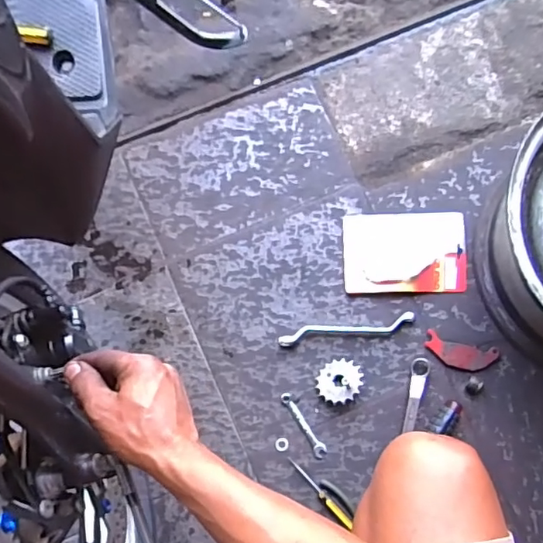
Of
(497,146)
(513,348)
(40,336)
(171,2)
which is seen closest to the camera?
(40,336)

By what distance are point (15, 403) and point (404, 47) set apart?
736 millimetres

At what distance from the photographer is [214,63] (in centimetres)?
90.4

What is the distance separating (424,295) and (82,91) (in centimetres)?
46.7

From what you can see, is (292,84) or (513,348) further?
(292,84)

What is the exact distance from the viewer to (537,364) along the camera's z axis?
67.6 centimetres

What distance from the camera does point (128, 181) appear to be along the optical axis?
2.736ft

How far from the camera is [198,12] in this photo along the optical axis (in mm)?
971

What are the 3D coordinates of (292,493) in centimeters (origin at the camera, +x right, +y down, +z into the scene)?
(2.9, 30.3, 66.9)

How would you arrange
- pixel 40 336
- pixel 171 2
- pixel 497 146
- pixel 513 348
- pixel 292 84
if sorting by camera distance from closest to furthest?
pixel 40 336 → pixel 513 348 → pixel 497 146 → pixel 292 84 → pixel 171 2

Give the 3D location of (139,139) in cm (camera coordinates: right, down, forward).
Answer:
(-18.2, -17.6, 85.7)

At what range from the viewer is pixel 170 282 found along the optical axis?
779 mm

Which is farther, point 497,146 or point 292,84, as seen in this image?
point 292,84

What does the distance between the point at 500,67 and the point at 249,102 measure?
380 millimetres

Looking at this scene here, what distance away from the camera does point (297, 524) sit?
0.35 meters

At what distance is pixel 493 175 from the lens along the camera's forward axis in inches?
30.05

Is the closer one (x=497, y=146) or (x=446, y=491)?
(x=446, y=491)

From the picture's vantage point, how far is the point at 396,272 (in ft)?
2.40

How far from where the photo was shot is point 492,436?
2.163 ft

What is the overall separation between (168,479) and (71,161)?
12.18 inches

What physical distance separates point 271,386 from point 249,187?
0.29 metres

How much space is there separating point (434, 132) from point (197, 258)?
395 millimetres

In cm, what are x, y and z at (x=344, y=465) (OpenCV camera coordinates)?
(10.0, 26.6, 67.0)
